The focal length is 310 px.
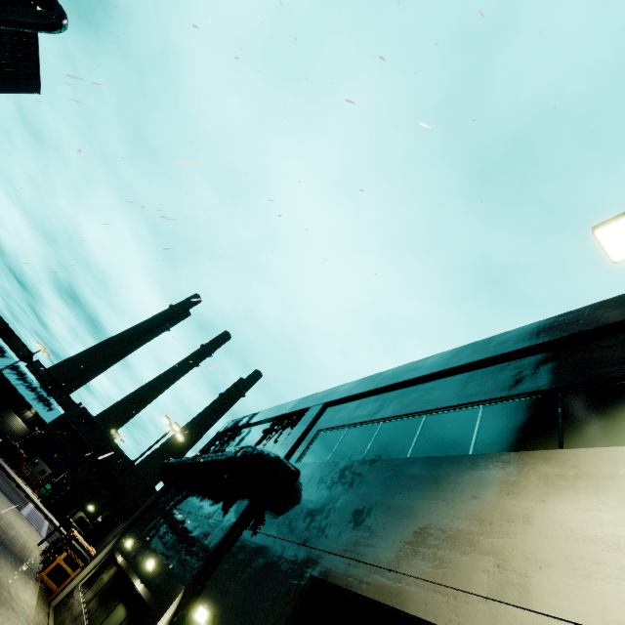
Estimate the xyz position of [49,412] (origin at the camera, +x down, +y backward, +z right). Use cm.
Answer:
(1573, -4909, -4135)

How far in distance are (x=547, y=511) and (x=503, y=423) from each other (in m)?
2.09

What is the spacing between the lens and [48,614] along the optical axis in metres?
12.6

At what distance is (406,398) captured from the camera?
9.05 metres

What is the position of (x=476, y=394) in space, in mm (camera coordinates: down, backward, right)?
(1882, -7211, 3774)

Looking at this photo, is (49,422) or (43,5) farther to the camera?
(49,422)

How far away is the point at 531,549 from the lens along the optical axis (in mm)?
3932

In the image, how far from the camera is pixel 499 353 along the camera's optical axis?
752 cm

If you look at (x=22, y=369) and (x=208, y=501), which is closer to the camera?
(x=208, y=501)

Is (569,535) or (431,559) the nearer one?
(569,535)

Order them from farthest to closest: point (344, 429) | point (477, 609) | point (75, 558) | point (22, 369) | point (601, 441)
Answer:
point (22, 369)
point (75, 558)
point (344, 429)
point (601, 441)
point (477, 609)

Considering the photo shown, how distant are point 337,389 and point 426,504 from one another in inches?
288

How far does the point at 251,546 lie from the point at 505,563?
6197mm

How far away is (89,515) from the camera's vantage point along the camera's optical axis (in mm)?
38688

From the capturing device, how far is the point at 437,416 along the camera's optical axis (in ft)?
25.1

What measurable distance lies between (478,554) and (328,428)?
6.83 m

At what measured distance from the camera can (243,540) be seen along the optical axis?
8328 mm

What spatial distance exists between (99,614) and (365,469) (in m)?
10.9

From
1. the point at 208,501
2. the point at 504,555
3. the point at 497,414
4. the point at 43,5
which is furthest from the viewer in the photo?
the point at 43,5

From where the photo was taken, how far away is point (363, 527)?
6008 mm

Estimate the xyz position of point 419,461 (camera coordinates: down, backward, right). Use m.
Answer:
(3.12, -6.55, 2.24)

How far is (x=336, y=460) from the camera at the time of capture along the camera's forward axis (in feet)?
29.4

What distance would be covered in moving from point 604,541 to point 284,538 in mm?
6065
